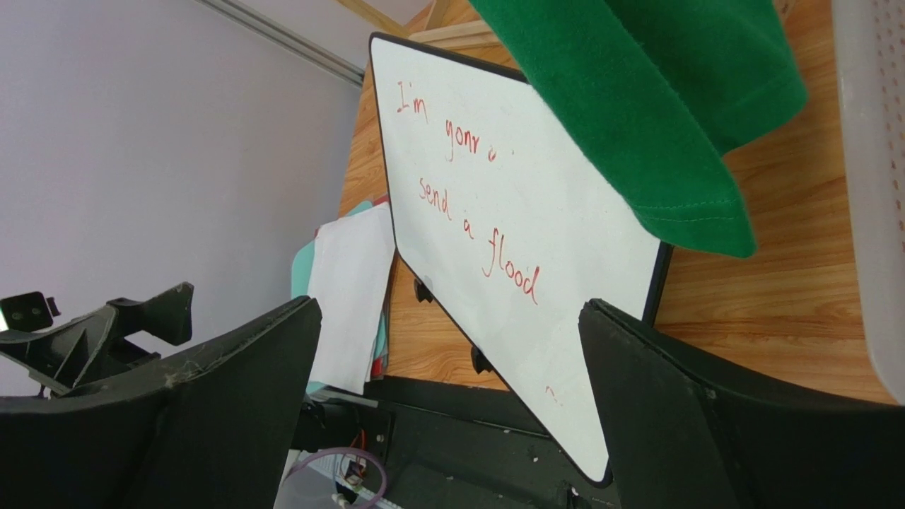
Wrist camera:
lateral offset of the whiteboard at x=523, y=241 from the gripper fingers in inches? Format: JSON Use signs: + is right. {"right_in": 2.3}
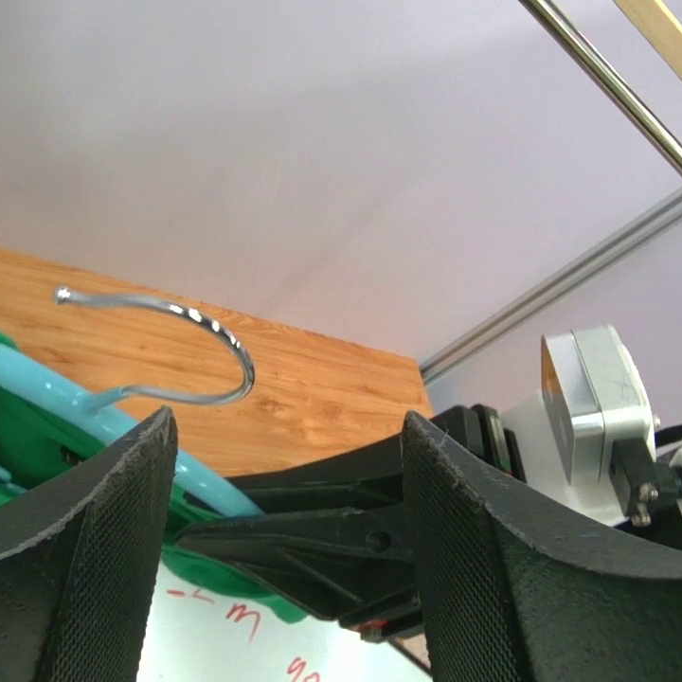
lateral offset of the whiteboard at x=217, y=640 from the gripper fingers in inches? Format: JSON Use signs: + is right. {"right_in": -2.2}
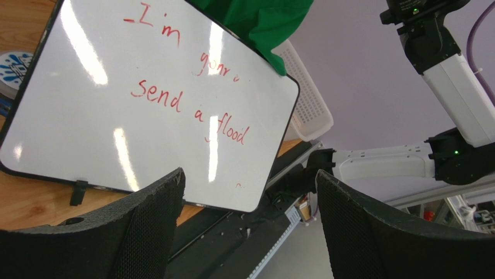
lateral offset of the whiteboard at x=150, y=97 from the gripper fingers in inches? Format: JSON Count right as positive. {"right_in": -5.8}
